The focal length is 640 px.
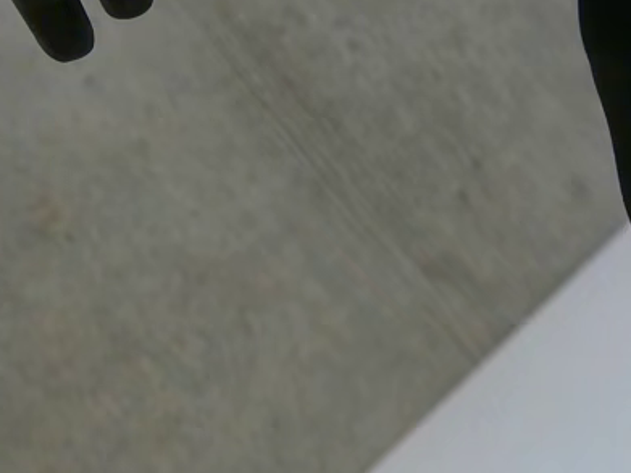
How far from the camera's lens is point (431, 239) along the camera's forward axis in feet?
2.25

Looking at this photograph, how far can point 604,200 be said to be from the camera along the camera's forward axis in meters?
0.72

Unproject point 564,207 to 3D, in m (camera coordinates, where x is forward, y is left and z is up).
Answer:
(0.713, -0.280, 0.033)

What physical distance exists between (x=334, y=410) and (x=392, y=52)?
0.39 m

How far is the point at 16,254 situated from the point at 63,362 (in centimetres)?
11.4

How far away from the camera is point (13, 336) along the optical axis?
60.9cm

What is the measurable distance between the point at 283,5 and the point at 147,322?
359mm

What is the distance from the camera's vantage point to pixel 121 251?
62.9 centimetres

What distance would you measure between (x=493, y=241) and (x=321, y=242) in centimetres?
19.1

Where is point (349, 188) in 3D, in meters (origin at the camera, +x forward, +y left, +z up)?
(0.671, -0.036, 0.052)

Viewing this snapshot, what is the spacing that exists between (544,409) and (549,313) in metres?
0.17

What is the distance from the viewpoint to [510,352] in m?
0.66

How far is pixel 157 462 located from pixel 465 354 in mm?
333

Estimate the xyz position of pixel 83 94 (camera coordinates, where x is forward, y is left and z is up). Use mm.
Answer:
(628, 233, 143)

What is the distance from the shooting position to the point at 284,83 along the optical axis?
2.177ft

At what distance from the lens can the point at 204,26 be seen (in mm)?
651

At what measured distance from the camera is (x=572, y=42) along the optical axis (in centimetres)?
72.5

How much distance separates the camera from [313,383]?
65.7 centimetres
